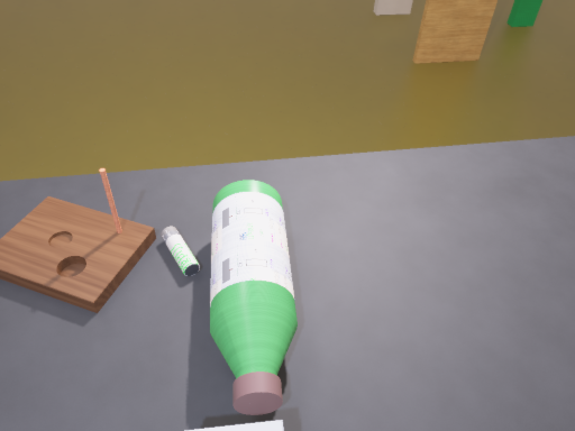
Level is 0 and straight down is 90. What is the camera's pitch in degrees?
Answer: 43 deg
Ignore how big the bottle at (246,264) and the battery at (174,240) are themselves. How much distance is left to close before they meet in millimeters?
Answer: 16 mm
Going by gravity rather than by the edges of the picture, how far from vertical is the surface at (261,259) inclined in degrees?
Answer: 77 deg
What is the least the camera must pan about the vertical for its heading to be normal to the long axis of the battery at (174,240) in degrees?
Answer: 58 deg
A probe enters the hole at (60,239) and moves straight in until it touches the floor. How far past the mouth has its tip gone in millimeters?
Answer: 4 mm
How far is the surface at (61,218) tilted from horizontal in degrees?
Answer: 0 deg
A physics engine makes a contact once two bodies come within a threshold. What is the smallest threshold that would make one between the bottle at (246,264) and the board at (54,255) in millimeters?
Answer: 53 mm
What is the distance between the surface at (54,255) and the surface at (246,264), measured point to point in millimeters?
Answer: 172 mm
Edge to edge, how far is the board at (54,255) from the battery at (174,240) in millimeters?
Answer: 6 mm
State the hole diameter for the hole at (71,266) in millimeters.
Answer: 23 mm
